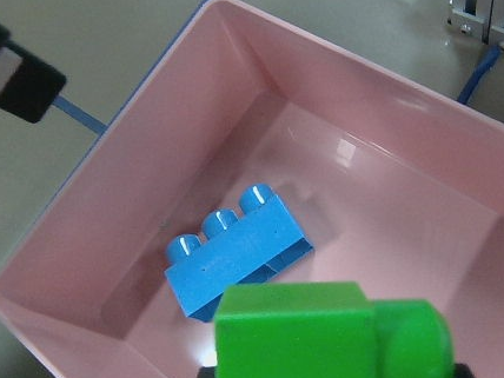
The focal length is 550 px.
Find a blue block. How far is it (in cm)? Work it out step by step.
Pixel: (249, 249)
Endpoints: (174, 291), (288, 213)
Apparent span = √((288 - 174)² + (291 - 213)²) = 138 px
Physical span ≈ 9.4 cm
Depth = focal length × physical span / apparent span = 550 × 9.4 / 138 = 37.5 cm
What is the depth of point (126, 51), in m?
0.502
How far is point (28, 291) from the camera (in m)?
0.350
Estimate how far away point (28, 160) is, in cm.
48.8
